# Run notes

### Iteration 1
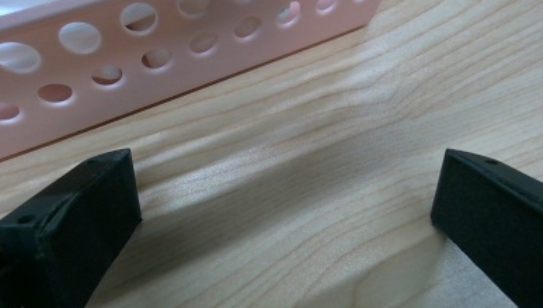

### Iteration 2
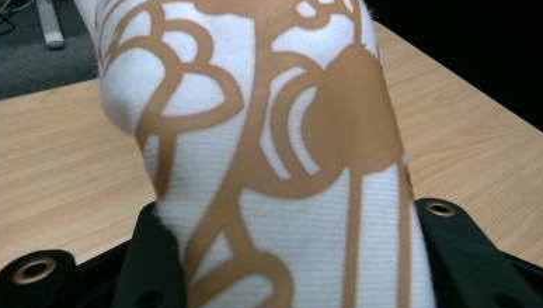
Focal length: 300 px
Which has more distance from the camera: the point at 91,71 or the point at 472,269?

The point at 91,71

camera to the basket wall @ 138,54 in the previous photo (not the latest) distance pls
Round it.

8 cm

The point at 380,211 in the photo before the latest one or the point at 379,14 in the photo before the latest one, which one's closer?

The point at 380,211 in the photo before the latest one

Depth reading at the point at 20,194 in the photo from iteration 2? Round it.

22 cm

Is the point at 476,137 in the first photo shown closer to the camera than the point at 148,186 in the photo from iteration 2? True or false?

True

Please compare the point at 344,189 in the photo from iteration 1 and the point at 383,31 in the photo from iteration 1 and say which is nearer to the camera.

The point at 344,189 in the photo from iteration 1

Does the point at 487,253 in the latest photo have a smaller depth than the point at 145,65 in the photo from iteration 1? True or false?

True

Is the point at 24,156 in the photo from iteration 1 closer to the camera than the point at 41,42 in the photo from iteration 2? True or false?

True

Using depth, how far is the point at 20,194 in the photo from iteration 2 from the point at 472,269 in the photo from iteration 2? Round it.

28 cm

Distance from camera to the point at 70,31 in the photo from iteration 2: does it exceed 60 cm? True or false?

True

